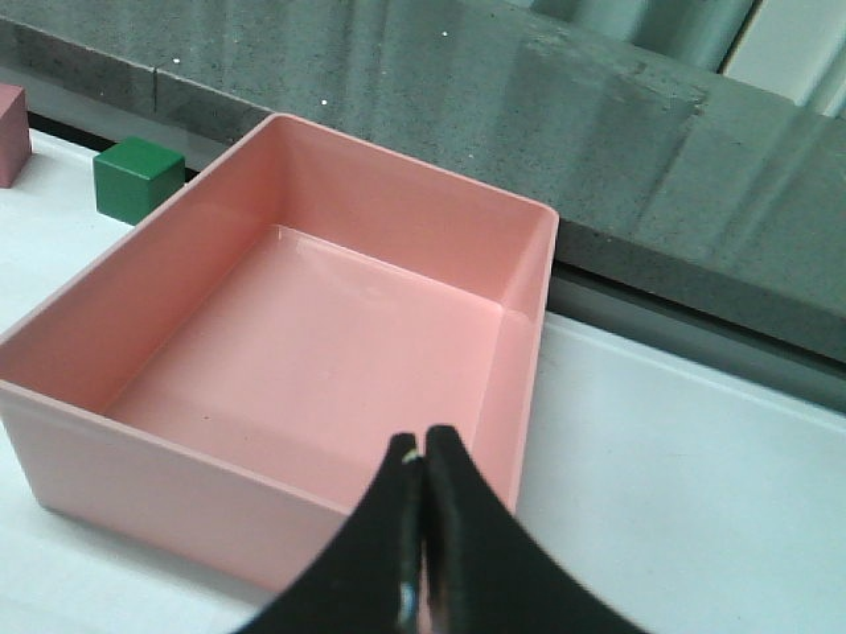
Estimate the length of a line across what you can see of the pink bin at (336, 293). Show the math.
Actual size ≈ 23.6 cm
Opposite edges: (74, 279), (523, 437)
Size in the image = √((523 − 74)² + (437 − 279)²) = 476 px
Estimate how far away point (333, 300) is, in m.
0.51
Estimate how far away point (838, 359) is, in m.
0.56
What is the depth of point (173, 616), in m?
0.32
